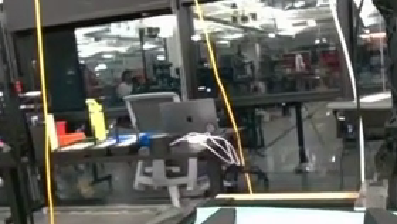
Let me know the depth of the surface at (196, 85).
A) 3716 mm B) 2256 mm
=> A
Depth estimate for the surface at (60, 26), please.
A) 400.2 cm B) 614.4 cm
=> A
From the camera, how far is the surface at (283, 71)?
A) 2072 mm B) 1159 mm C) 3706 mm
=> C
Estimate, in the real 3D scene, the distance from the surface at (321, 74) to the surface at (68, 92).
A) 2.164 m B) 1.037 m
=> A
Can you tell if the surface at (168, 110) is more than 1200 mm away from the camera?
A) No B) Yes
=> B
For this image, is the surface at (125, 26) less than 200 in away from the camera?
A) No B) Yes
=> B
